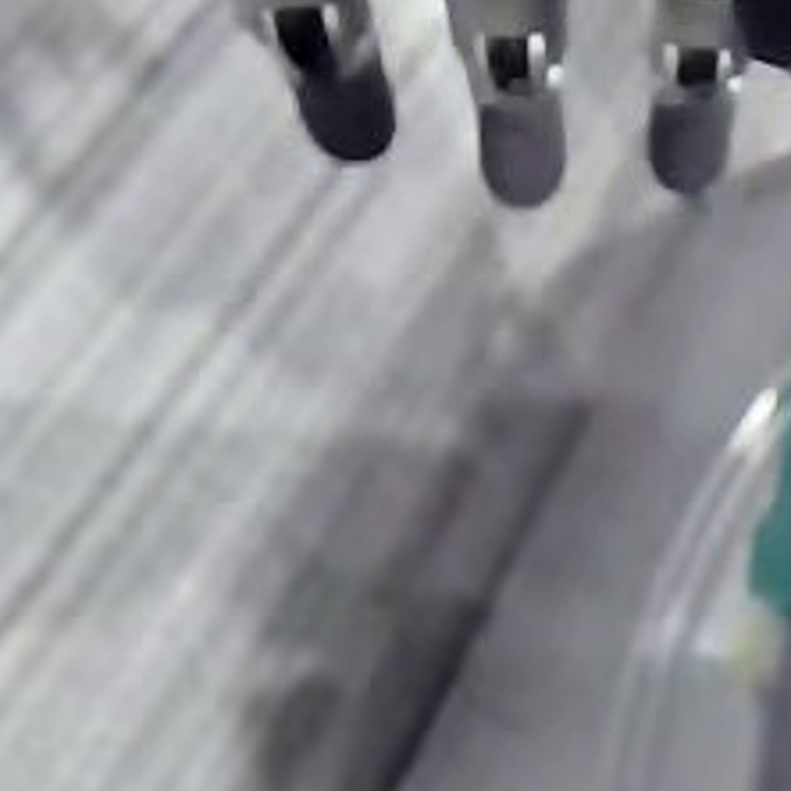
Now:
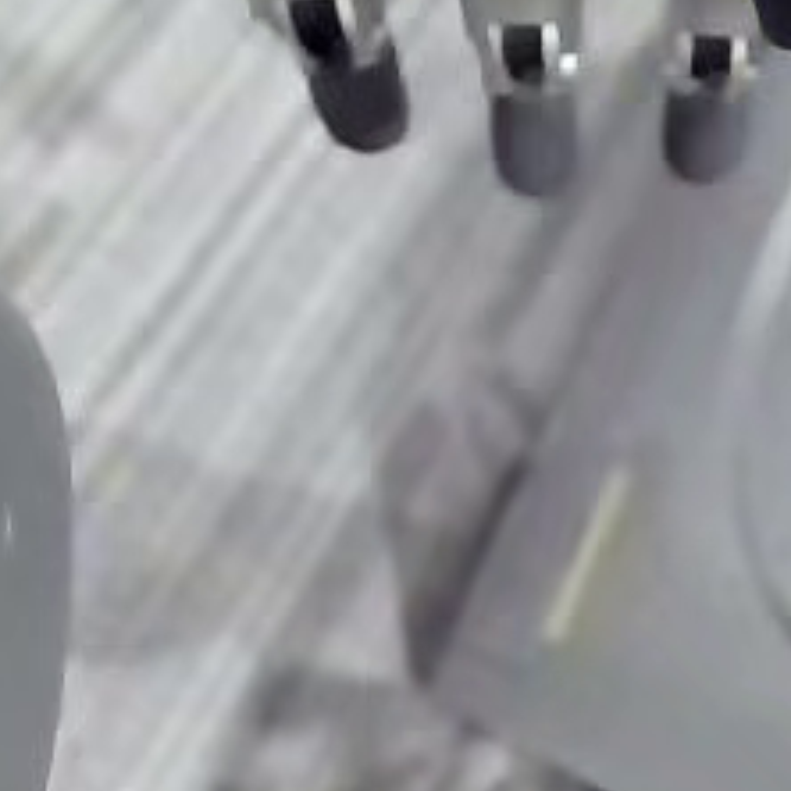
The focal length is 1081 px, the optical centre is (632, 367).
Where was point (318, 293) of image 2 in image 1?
[197, 564]
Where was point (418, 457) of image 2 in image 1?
[299, 740]
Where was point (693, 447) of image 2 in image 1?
out of view
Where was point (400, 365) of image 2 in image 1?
[287, 633]
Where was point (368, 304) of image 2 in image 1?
[253, 570]
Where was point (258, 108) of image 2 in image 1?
[135, 367]
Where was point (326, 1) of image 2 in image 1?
on the gripper
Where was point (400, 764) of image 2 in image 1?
out of view
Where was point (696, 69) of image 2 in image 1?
on the gripper
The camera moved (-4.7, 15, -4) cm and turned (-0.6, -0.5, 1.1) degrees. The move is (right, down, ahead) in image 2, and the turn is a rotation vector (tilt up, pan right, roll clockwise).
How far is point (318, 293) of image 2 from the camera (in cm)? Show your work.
Same point in image 1: (197, 564)
Lens distortion: small
Without the rotation = (197, 564) rotated by (0.6, 0.5, -1.1) degrees = (212, 560)
Shift in y = 560 - 293 = 267 px
Pixels from centre = 560 - 367 = 193 px
Depth = (focal length * move down - pixels from centre * move ahead) / shift = (1081 * 15 - 193 * (-4)) / 267 = (16215 - (-772)) / 267 = 16987 / 267 = 63.6 cm
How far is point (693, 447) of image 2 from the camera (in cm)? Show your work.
Same point in image 1: out of view, so can't triangulate
Estimated depth ~ 52.1 cm
